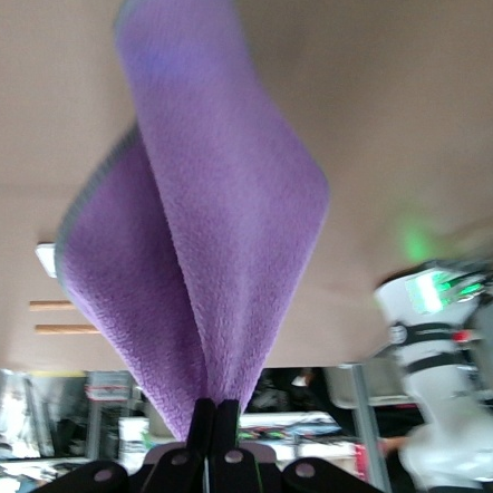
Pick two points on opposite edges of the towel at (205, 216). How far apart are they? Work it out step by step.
Physical size ≈ 11.3 cm
Edges: (87, 184), (314, 246)
Size in pixels = √((314 - 87)² + (246 - 184)²) = 235 px
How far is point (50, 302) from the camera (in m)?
0.888
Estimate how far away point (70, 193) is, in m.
0.593
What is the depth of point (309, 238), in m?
0.209
